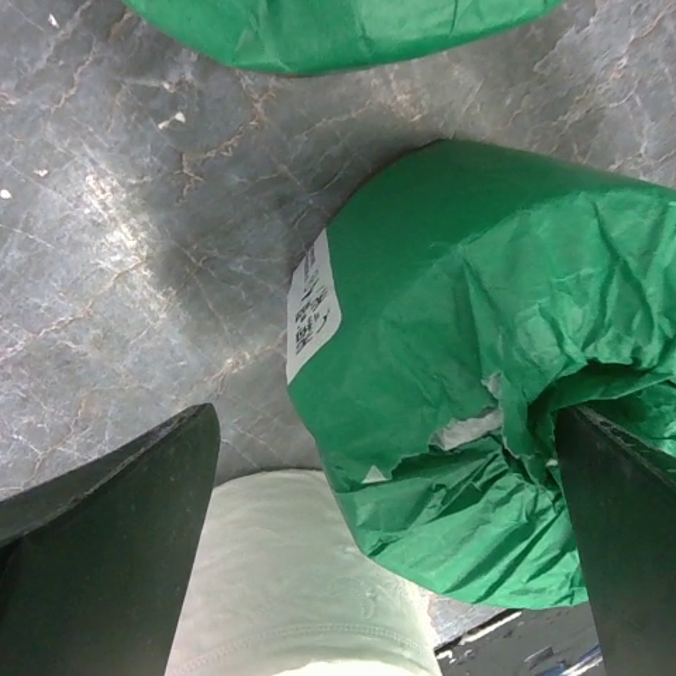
- the bare white roll lateral displacement: 1.1 inches to the left
- the bare white roll distance from viewpoint: 7.4 inches
